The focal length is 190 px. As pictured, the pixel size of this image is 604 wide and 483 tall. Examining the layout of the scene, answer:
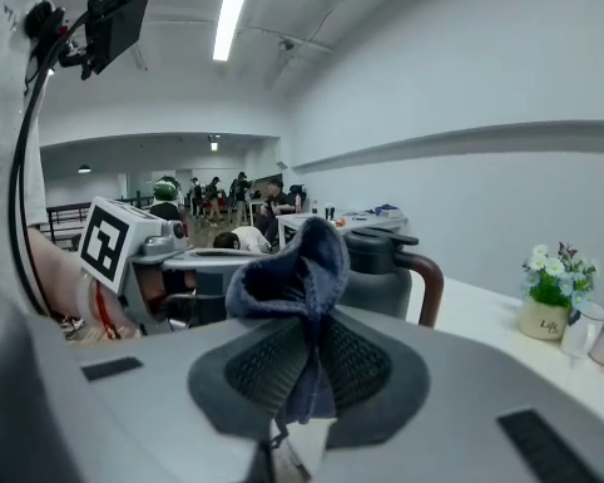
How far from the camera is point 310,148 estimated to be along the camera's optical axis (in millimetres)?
2955

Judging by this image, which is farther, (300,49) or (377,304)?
(300,49)

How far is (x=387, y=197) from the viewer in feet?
6.099

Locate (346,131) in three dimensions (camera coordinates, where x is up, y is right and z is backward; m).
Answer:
(1.400, 0.569, -2.108)

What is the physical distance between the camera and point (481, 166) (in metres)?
0.963

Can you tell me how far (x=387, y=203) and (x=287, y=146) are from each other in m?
2.779

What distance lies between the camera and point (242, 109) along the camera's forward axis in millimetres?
3197

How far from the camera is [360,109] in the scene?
1.817 metres

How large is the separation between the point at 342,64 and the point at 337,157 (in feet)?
4.315

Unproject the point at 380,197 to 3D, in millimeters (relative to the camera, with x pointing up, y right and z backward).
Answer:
(473, 871, -1948)

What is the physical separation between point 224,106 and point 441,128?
375.9 cm

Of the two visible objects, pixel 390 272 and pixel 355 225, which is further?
pixel 355 225

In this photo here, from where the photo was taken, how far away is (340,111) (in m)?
2.106

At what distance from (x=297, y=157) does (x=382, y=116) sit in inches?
82.37

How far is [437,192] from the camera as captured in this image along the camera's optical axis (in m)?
1.347

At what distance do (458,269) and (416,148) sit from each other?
1.125m

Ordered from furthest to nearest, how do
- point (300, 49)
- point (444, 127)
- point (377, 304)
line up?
point (300, 49) → point (444, 127) → point (377, 304)

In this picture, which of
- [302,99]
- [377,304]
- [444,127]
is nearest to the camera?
[377,304]

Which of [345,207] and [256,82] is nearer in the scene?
[345,207]

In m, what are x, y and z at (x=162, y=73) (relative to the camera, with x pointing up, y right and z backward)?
(3.042, -2.741, -2.250)

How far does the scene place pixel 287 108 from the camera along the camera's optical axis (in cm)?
341.4

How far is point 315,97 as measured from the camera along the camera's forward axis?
2.516m

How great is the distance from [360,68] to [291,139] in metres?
2.114
